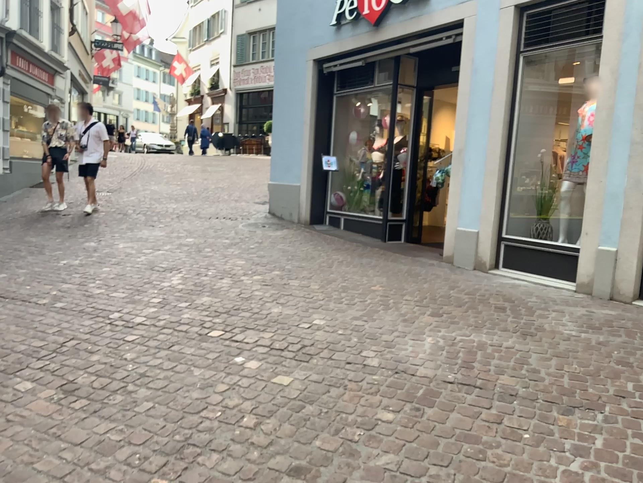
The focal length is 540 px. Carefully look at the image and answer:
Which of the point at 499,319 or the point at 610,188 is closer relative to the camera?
the point at 499,319

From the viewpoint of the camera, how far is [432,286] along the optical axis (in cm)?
471

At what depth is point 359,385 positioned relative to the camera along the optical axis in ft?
9.35

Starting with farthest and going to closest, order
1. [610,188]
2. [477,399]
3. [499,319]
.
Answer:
[610,188] → [499,319] → [477,399]

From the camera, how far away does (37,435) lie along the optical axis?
250 centimetres

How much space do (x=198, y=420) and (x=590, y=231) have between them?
3.59 meters

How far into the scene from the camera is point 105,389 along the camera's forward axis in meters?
2.89

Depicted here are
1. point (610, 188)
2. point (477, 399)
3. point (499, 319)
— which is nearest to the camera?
point (477, 399)

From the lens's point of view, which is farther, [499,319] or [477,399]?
[499,319]

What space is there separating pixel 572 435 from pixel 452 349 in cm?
100

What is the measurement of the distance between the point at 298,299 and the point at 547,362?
6.41 feet

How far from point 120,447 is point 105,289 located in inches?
100.0

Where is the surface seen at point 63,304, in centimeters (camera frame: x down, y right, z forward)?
(50, -203, 430)

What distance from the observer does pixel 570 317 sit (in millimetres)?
3824

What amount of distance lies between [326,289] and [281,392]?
1887 millimetres

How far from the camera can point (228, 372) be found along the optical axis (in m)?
3.04

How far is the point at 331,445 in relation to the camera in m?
2.32

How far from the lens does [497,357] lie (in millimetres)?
3143

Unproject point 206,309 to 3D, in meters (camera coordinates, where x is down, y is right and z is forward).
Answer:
(0.52, -0.84, 4.11)

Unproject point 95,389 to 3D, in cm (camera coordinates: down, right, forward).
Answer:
(80, -119, 289)

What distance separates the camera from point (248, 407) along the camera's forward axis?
2.65 metres

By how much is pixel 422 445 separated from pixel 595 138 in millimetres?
3347
